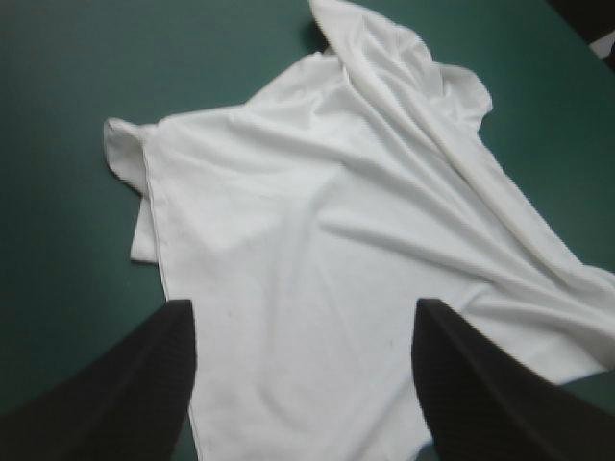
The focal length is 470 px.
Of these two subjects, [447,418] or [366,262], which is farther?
[366,262]

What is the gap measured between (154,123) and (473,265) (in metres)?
0.386

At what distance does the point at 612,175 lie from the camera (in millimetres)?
674

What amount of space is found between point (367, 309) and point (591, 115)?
1.671ft

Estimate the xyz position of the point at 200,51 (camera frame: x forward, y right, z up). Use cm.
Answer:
(59.9, -12.9, 19.6)

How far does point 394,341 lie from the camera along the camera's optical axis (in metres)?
0.464

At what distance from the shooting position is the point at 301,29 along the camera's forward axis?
65.1 cm

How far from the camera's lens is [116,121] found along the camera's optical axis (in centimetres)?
50.5

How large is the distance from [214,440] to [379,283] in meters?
0.212

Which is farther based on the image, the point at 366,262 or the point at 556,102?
the point at 556,102

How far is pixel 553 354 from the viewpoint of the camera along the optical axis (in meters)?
0.519

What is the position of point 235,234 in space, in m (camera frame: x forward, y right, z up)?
(0.487, -0.069, -0.029)

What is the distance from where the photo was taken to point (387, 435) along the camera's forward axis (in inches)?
16.58

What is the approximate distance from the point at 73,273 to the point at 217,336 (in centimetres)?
14.6

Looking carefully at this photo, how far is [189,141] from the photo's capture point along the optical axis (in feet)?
1.700

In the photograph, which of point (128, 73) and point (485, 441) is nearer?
point (485, 441)

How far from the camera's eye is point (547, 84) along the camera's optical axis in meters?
0.730

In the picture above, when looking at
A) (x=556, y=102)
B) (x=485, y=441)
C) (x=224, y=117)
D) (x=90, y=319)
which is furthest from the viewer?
(x=556, y=102)

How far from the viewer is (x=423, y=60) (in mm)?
653

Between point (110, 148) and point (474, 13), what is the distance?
59.2 cm

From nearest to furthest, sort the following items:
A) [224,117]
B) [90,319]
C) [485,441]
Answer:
[485,441] < [90,319] < [224,117]

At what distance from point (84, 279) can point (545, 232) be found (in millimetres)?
511

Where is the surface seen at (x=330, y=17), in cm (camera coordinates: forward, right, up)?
(66.3, 3.7, 26.3)
